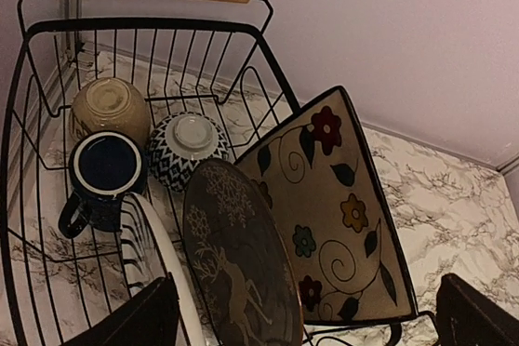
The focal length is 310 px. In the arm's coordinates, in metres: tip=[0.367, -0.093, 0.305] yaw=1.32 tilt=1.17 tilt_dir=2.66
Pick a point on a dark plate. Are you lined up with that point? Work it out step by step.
Dark plate: at (240, 265)
Going straight down, the gripper lands at: (188, 327)
Gap right in the image ≈ 0.024 m
Gap up in the image ≈ 0.055 m
Image right, in the arm's axes = (cos(yaw), sin(yaw)) = (cos(1.32), sin(1.32)) = (0.248, 0.969)
Image up, in the arm's axes = (-sin(yaw), cos(yaw)) = (-0.969, 0.248)
Move = gap right * image right + gap up * image up = 0.024 * (0.248, 0.969) + 0.055 * (-0.969, 0.248) = (-0.047, 0.037) m
Target = tip + move = (0.367, -0.093) + (-0.047, 0.037) = (0.320, -0.056) m
Distance to move = sqrt((-0.047)^2 + 0.037^2) = 0.060 m
Lined up (within 0.02 m)? 0.060 >= 0.02, so no
